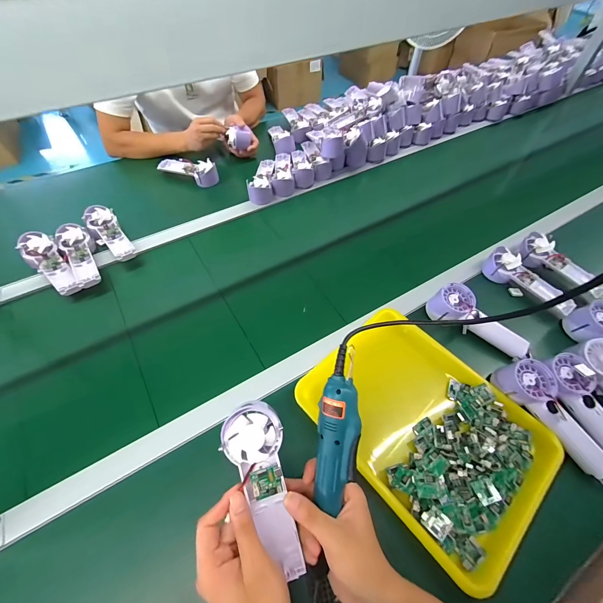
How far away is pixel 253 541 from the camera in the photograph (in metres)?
0.28

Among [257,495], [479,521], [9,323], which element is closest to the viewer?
[257,495]

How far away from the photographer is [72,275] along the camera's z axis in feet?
1.98

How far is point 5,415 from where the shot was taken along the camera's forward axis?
17.27 inches

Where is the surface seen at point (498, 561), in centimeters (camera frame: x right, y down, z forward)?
(23.9, 31.6, 35.6)

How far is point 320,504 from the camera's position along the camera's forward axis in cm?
30.5

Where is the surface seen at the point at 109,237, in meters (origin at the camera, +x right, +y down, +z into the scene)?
(-0.427, -0.142, 0.650)

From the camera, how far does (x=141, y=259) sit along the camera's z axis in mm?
671

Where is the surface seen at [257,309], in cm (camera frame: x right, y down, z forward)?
(-8.8, 1.6, 58.8)

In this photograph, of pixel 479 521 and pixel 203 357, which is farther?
pixel 203 357

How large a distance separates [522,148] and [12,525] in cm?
156.1

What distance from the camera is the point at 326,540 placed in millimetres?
280

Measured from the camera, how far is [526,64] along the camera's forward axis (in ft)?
3.38

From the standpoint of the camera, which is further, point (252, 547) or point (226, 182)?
point (226, 182)

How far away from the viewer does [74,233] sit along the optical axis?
0.64 m

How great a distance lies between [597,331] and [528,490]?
0.30 meters

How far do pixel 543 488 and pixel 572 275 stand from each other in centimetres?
41.9

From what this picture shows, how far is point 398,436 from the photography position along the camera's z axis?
47.8 centimetres

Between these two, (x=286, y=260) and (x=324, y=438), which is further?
(x=286, y=260)

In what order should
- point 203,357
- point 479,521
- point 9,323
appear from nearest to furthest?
point 479,521 → point 203,357 → point 9,323

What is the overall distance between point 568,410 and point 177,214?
111.2 cm

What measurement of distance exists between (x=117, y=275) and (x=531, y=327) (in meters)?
0.88

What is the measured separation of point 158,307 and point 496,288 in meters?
0.71
